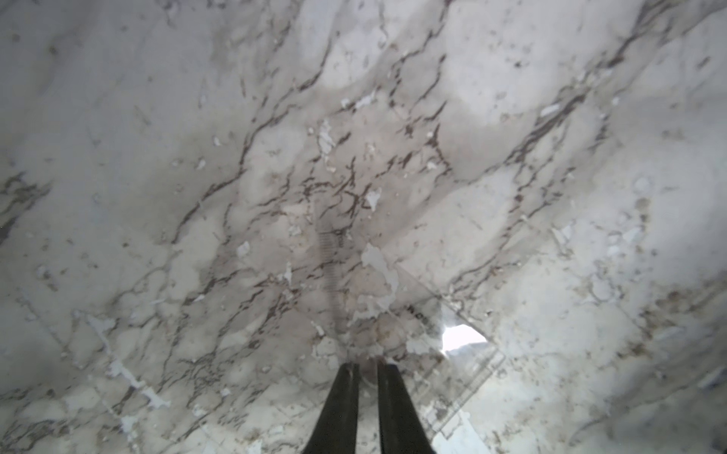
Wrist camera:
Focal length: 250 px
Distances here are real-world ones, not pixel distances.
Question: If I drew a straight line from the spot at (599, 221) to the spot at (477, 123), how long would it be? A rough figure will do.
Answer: roughly 5 cm

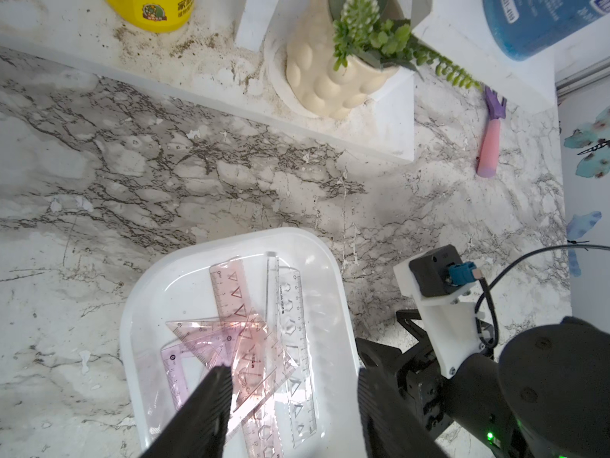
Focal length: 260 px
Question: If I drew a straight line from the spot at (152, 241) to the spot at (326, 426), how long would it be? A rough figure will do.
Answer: roughly 24 cm

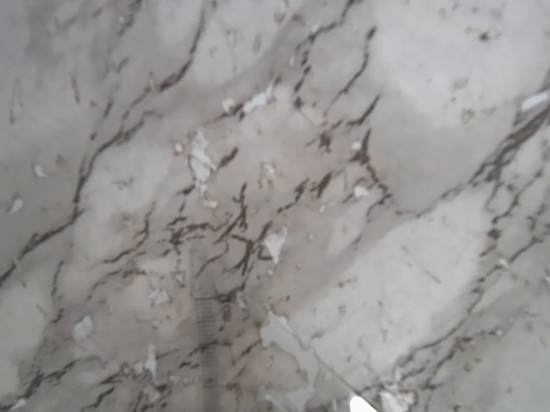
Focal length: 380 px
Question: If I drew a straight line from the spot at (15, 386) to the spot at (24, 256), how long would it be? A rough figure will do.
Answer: roughly 3 cm

